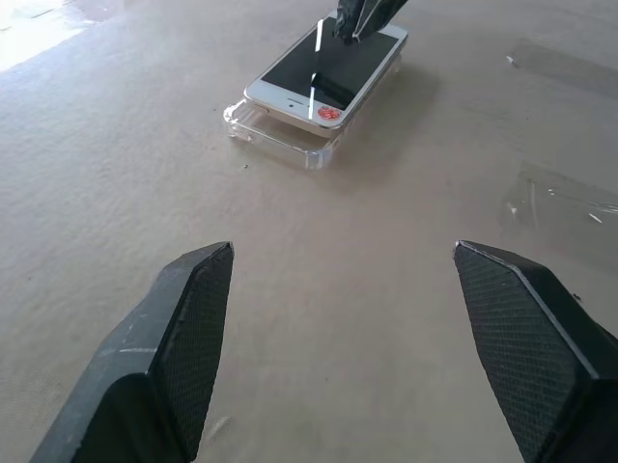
Query: Okay, how far behind the spot at (x=561, y=311) does the spot at (x=117, y=261) sit?
Result: 81 mm
Query: I want the one farther from the camera, the spot at (x=67, y=62) or the spot at (x=261, y=34).
Result: the spot at (x=261, y=34)
Query: How far is the spot at (x=22, y=217) located from the spot at (x=117, y=261)?
Result: 48 mm
Query: Farther one, the spot at (x=492, y=163) or the spot at (x=22, y=217)?
Result: the spot at (x=492, y=163)
